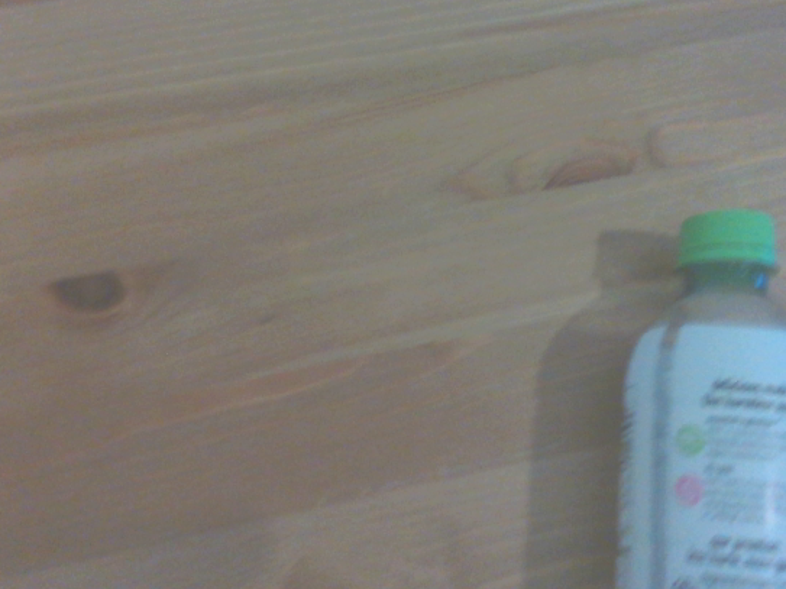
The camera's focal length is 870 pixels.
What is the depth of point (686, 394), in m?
0.263
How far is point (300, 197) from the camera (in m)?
0.323
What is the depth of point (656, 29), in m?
0.346
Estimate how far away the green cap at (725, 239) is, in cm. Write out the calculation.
Physical span ≈ 1.7 cm
Opposite edges: (725, 210), (726, 259)
Span in the image = √((726 - 725)² + (259 - 210)²) = 49 px
Depth = focal length · physical span / span in the image = 870 · 1.7 / 49 = 30.2 cm
